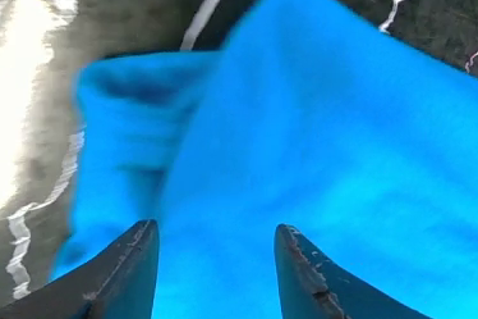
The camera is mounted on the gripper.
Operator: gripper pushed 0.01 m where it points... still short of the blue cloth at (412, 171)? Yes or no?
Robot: yes
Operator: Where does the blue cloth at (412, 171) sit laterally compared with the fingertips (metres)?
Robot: 0.063 right
